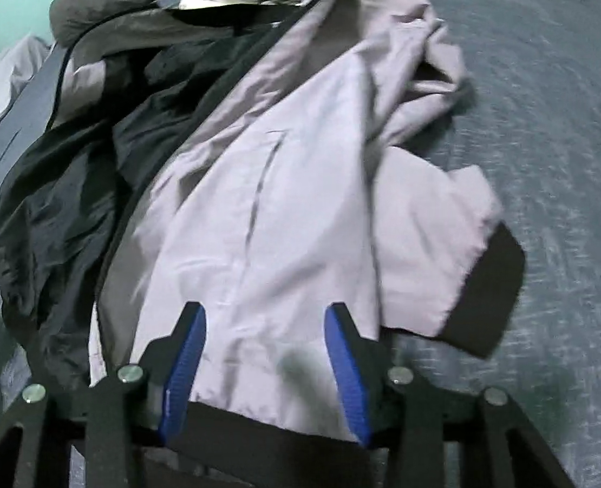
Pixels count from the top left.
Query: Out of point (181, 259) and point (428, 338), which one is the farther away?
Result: point (181, 259)
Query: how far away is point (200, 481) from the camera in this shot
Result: 6.6 inches
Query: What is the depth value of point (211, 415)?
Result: 6.7 inches
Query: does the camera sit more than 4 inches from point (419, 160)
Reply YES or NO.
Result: YES
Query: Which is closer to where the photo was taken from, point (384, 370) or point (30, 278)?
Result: point (384, 370)
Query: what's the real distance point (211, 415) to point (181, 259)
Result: 4.3 inches
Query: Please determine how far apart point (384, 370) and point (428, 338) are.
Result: 4.9 inches
